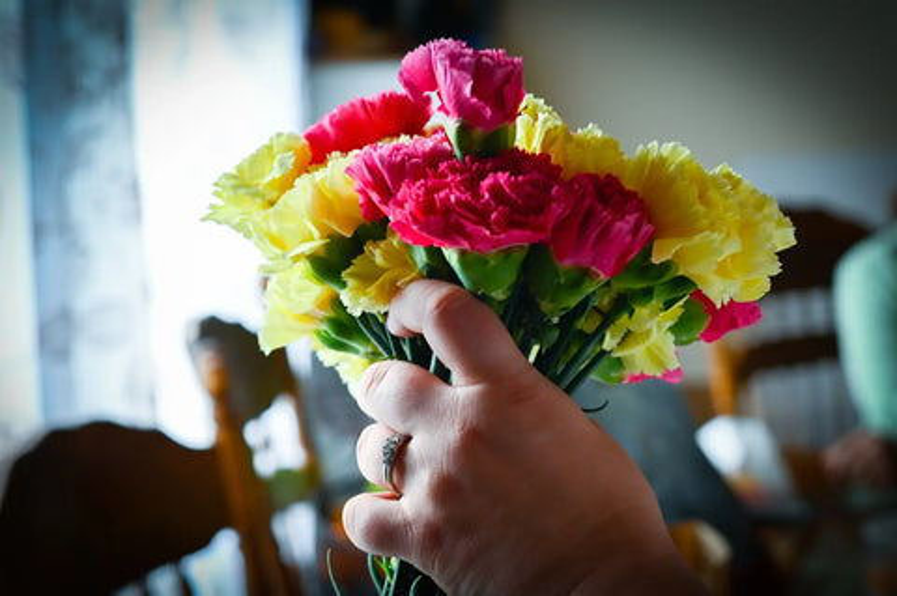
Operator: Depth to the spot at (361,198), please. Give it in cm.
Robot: Looks like 41.6 cm.
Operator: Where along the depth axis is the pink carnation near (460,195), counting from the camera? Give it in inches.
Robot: I'd estimate 15.7 in.
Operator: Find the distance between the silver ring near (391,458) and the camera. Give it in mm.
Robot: That's 429 mm.
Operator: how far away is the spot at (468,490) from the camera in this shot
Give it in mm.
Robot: 413 mm or so.
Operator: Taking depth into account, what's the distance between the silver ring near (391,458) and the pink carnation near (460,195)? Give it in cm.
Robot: Roughly 9.7 cm.
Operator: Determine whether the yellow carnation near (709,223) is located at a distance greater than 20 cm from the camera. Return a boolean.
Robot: True
